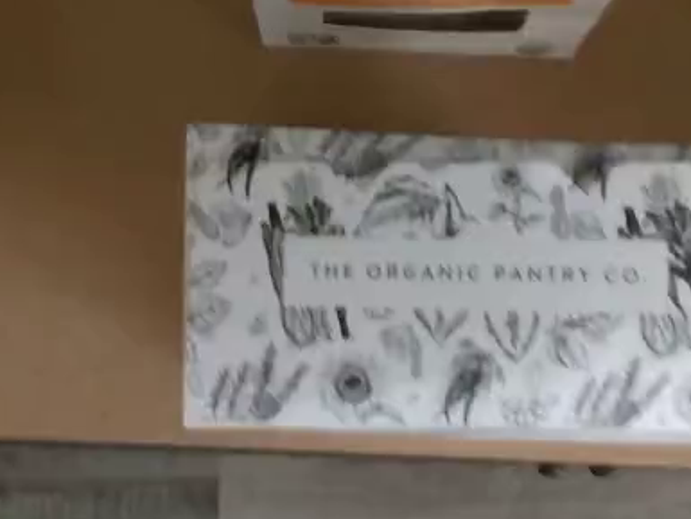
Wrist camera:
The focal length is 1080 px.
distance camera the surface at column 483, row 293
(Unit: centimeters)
22.2 cm.

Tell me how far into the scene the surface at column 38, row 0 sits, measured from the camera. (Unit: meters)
0.421 m.

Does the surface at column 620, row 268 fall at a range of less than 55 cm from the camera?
Yes.

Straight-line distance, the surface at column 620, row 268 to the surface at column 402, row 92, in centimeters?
21.2 cm.

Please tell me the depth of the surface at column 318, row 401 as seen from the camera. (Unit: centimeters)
22.3 cm.

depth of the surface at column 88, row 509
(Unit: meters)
0.468 m.

